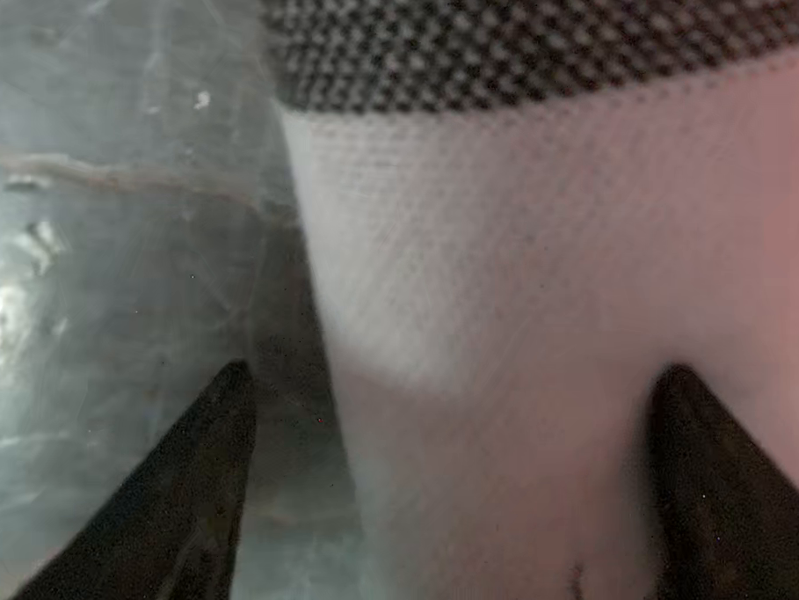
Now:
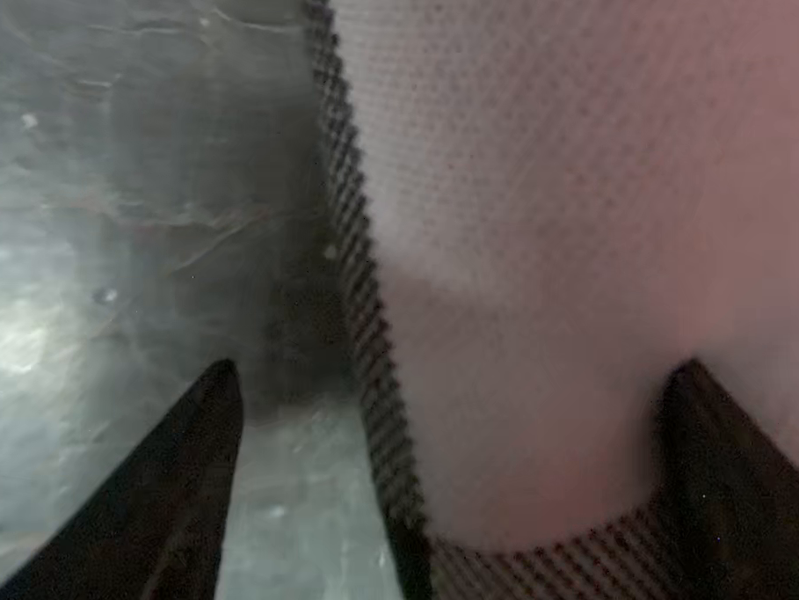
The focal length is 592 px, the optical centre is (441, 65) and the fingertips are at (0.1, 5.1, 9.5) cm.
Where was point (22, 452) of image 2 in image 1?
[119, 441]
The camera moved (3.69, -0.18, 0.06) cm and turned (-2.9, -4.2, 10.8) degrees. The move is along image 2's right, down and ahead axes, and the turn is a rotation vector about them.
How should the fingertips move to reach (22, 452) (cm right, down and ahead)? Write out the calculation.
In image 1: (119, 441)
Lens distortion: small
With the camera's turn undone = (119, 441) rotated by (2.9, 4.2, -10.8) degrees = (249, 435)
Disparity in x = 249 - 22 = 227 px
Pixels from centre = 249 - 441 = -192 px
Depth = (focal length · move right - pixels from centre · move ahead) / disparity = (592 · 3.69 - (-192) · 0.06) / 227 = (2184.48 - (-11.52)) / 227 = 2196 / 227 = 9.7 cm
Right of the camera ≈ -6.9 cm
Down from the camera ≈ 5.9 cm
From the fingertips = (right, down, depth) - fingertips = (-6.9, 5.9, 9.7) - (0.1, 5.1, 9.5) = (-7.0, 0.8, 0.2) cm
If I closed now, would that point be between the fingertips? no
